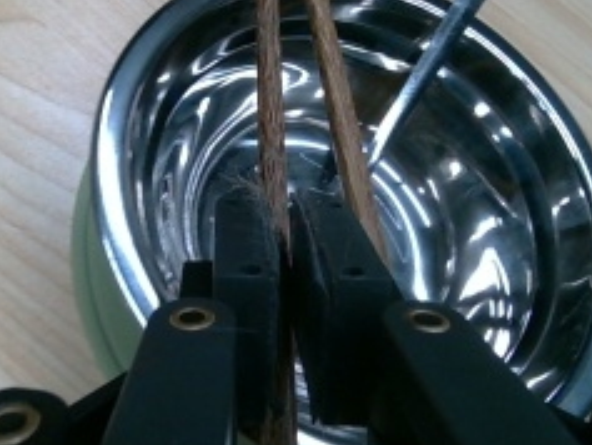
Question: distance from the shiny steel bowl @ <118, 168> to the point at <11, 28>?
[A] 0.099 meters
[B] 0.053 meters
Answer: A

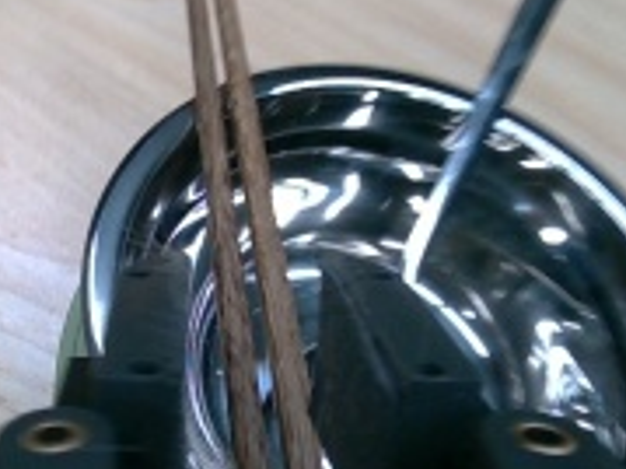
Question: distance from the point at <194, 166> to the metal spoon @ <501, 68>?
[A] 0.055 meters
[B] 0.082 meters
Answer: B

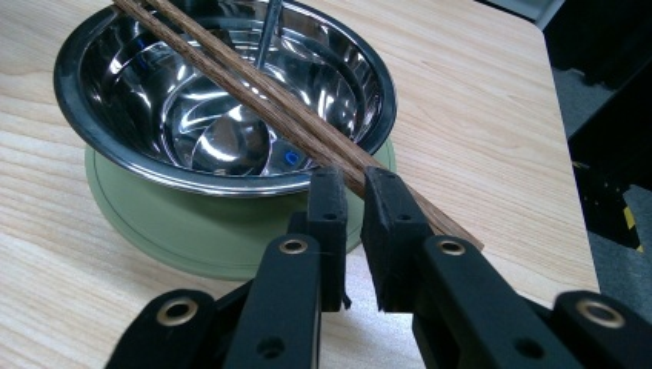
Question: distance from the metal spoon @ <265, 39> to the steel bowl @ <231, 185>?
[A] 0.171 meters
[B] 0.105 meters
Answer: B

